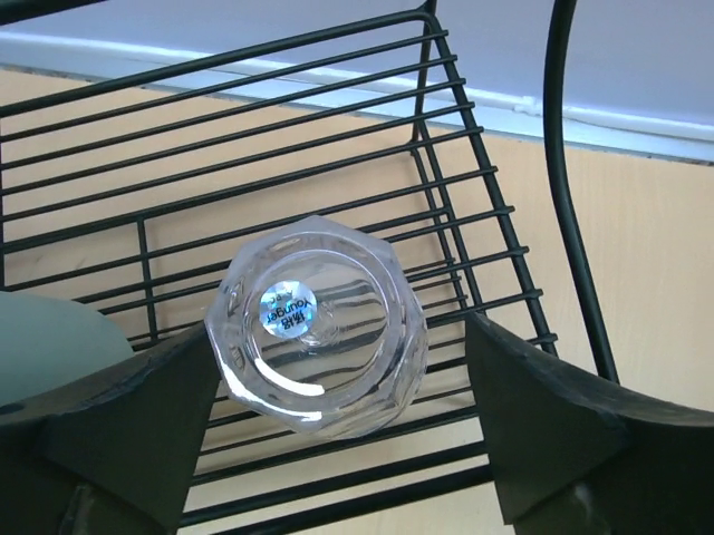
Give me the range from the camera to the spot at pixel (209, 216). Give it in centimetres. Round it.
33 cm
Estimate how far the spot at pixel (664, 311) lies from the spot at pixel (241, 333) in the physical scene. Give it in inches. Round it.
12 in
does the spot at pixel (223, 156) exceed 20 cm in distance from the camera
Yes
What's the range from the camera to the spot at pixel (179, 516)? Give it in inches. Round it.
4 in
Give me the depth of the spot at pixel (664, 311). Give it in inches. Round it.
12 in
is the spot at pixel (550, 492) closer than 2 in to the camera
No
